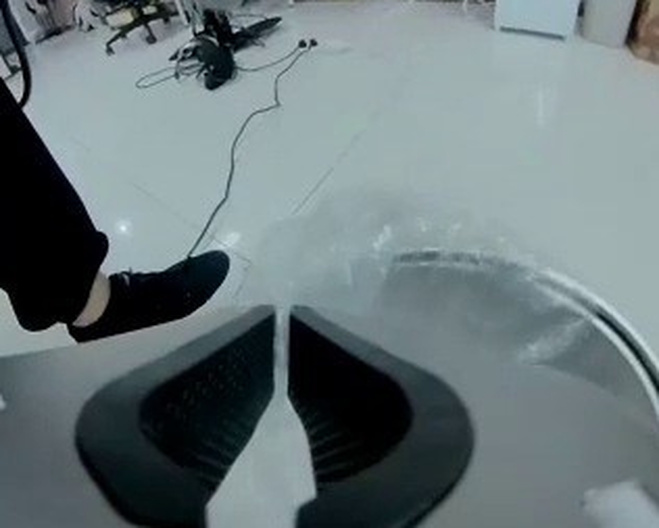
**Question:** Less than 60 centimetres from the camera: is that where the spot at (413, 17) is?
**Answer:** no

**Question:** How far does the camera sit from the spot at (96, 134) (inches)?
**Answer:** 33.9 inches

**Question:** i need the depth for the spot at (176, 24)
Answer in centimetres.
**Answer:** 164.6 centimetres

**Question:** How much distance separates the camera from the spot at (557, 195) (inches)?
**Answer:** 20.8 inches

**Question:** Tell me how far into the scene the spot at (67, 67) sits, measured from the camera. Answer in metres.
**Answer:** 1.548 metres

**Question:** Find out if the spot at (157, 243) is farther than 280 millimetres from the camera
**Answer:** yes

